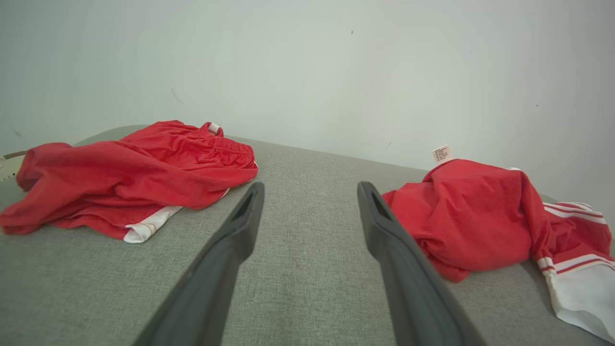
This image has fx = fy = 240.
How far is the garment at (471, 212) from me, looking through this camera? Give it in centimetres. 23.8 centimetres
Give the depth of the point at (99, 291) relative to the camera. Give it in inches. 6.5 inches
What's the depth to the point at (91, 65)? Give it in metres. 0.516 metres
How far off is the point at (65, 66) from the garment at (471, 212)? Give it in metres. 0.827 metres
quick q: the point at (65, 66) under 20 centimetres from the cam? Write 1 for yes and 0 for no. 0
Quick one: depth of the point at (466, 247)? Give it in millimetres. 220 millimetres
